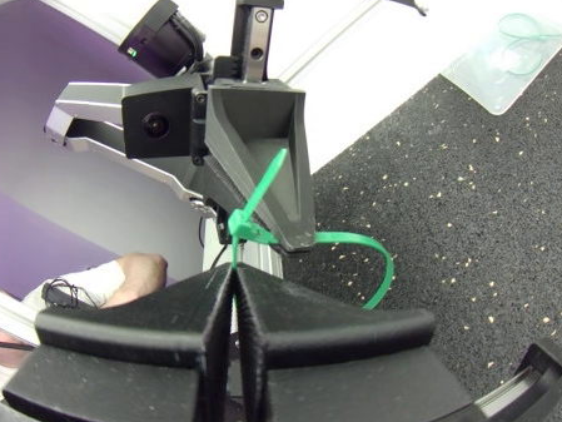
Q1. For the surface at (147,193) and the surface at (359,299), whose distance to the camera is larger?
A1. the surface at (147,193)

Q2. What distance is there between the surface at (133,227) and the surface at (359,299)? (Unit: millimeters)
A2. about 1393 mm

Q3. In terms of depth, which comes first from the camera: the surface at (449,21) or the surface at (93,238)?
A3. the surface at (449,21)

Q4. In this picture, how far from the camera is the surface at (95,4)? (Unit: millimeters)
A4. about 445 mm

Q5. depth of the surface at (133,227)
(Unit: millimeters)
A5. about 1385 mm

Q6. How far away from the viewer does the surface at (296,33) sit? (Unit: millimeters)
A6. about 626 mm

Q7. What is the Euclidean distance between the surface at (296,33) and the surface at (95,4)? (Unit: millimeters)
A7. about 522 mm

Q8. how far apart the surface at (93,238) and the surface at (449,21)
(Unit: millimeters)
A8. about 1564 mm

